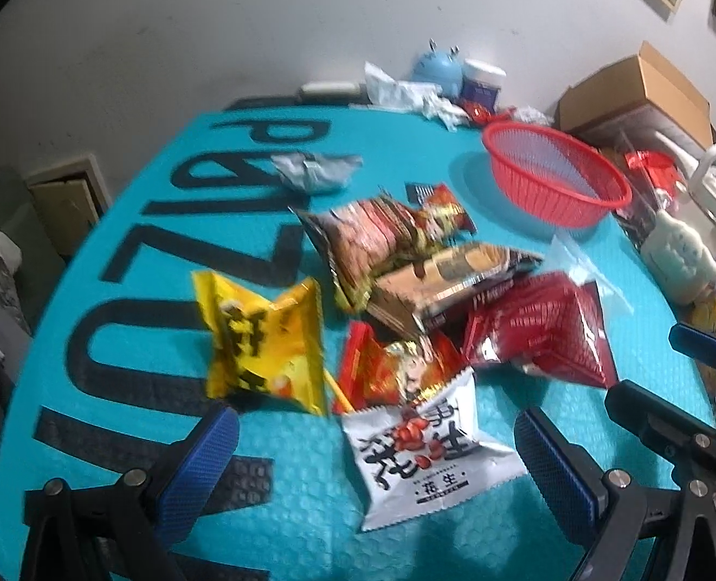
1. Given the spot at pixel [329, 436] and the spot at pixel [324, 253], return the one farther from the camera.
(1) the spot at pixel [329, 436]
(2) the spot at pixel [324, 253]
(2) the spot at pixel [324, 253]
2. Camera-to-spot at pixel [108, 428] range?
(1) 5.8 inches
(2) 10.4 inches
(1) 5.8 inches
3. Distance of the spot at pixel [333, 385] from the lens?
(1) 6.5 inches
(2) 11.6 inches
(1) 6.5 inches
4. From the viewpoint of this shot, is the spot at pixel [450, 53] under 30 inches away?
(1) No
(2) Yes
(2) Yes
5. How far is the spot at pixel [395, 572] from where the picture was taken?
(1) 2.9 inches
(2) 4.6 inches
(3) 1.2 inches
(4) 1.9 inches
(2) 4.6 inches
